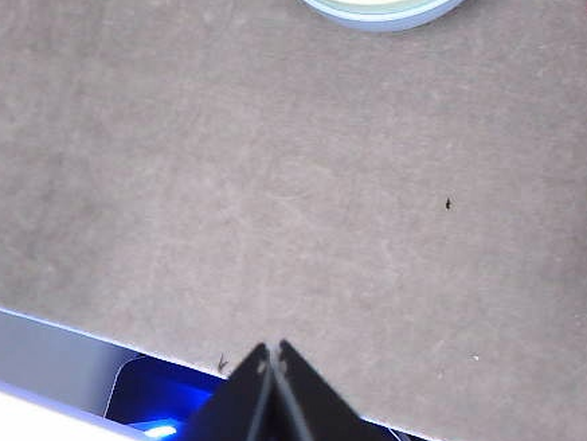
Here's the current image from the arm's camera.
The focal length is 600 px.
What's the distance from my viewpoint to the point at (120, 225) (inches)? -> 15.4in
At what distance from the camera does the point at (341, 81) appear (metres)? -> 0.373m
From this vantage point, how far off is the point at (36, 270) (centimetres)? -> 39.8cm
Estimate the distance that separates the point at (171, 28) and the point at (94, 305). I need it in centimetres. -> 18.9cm
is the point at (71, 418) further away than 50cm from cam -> nope
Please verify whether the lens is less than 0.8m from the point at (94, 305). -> yep
